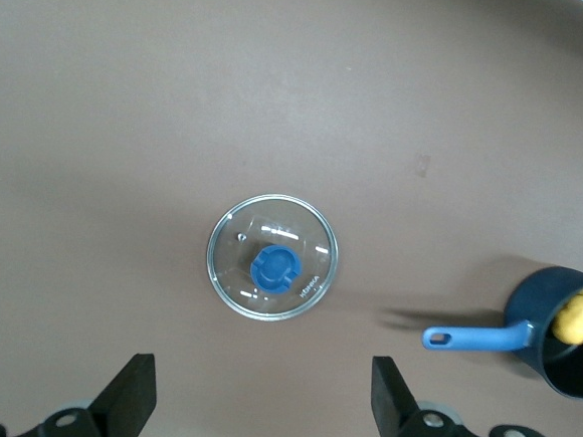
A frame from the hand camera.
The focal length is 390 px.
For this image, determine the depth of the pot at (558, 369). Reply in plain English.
About 584mm from the camera.
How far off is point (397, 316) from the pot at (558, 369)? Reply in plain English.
They're about 267mm apart.
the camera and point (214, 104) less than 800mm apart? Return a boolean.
True
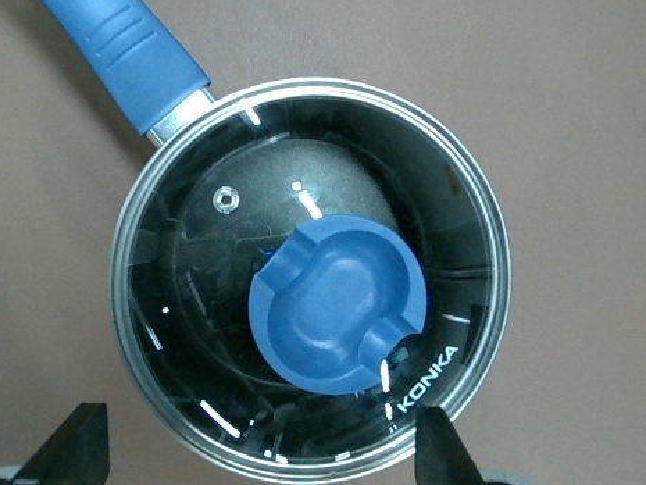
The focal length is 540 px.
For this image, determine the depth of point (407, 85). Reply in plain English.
About 314mm from the camera.
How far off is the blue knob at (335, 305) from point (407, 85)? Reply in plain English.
They're about 176mm apart.
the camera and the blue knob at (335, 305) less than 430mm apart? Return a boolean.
True
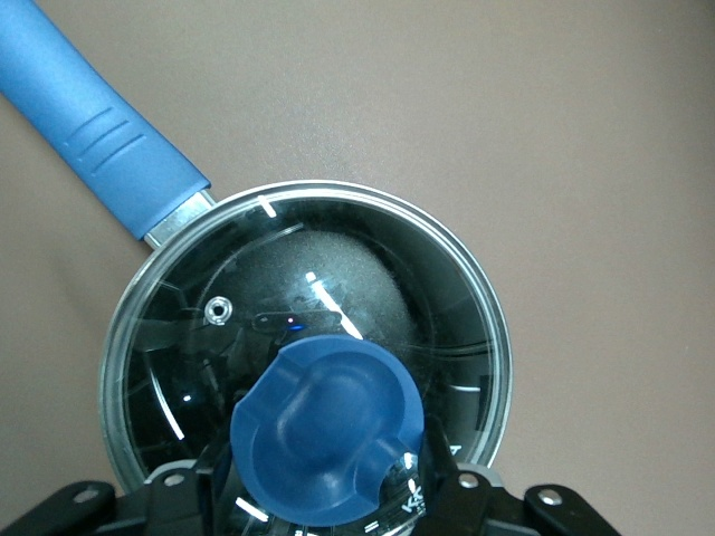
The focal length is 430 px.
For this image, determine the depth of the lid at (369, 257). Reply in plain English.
About 217mm from the camera.
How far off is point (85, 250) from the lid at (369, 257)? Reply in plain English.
They're about 161mm apart.
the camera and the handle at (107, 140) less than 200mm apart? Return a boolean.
True
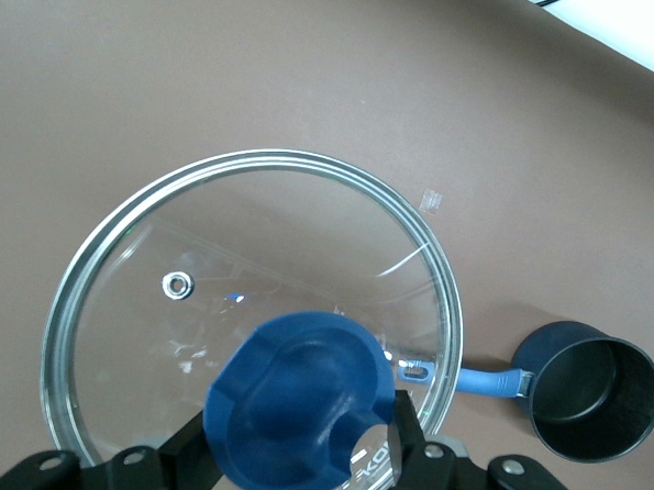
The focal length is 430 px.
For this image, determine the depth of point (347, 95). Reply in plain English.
About 553mm from the camera.
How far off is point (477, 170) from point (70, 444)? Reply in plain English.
They're about 527mm apart.
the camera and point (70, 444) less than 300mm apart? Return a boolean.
True
